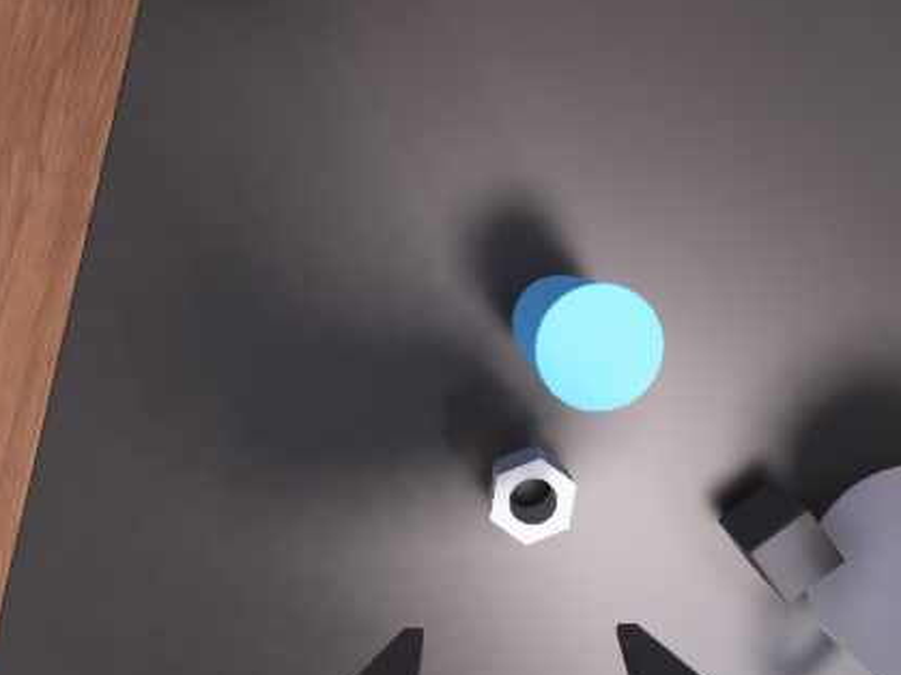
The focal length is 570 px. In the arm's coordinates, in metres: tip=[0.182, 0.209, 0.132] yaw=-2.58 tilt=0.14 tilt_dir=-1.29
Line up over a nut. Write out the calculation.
Nut: pixel (538, 514)
Spot straight below the gripper: (502, 529)
Error right in the picture ≈ 0.012 m
Error up in the picture ≈ 0.008 m
Picture right, in the arm's axes = (cos(yaw), sin(yaw)) = (cos(-2.58), sin(-2.58)) = (-0.846, -0.533)
Picture up, in the arm's axes = (-sin(yaw), cos(yaw)) = (0.533, -0.846)
Move = error right * picture right + error up * picture up = 0.012 * (-0.846, -0.533) + 0.008 * (0.533, -0.846) = (-0.006, -0.013) m
Goal = tip + move = (0.182, 0.209) + (-0.006, -0.013) = (0.176, 0.196) m
Distance to move = sqrt((-0.006)^2 + (-0.013)^2) = 0.014 m
Already lined up (within 0.02 m)? 0.014 < 0.02, so yes
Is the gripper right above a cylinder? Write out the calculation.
Cylinder: pixel (588, 340)
Spot straight below the gripper: (502, 529)
Error right in the picture ≈ 0.016 m
Error up in the picture ≈ 0.075 m
Picture right, in the arm's axes = (cos(yaw), sin(yaw)) = (cos(-2.58), sin(-2.58)) = (-0.846, -0.533)
Picture up, in the arm's axes = (-sin(yaw), cos(yaw)) = (0.533, -0.846)
Move = error right * picture right + error up * picture up = 0.016 * (-0.846, -0.533) + 0.075 * (0.533, -0.846) = (0.026, -0.072) m
Goal = tip + move = (0.182, 0.209) + (0.026, -0.072) = (0.208, 0.137) m
Distance to move = sqrt(0.026^2 + (-0.072)^2) = 0.077 m
Lined up (within 0.02 m)? 0.077 >= 0.02, so no
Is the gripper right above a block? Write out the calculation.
Block: pixel (781, 540)
Spot straight below the gripper: (502, 529)
Error right in the picture ≈ 0.087 m
Error up in the picture ≈ 0.005 m
Picture right, in the arm's axes = (cos(yaw), sin(yaw)) = (cos(-2.58), sin(-2.58)) = (-0.846, -0.533)
Picture up, in the arm's axes = (-sin(yaw), cos(yaw)) = (0.533, -0.846)
Move = error right * picture right + error up * picture up = 0.087 * (-0.846, -0.533) + 0.005 * (0.533, -0.846) = (-0.071, -0.051) m
Goal = tip + move = (0.182, 0.209) + (-0.071, -0.051) = (0.111, 0.158) m
Distance to move = sqrt((-0.071)^2 + (-0.051)^2) = 0.087 m
Lined up (within 0.02 m)? 0.087 >= 0.02, so no
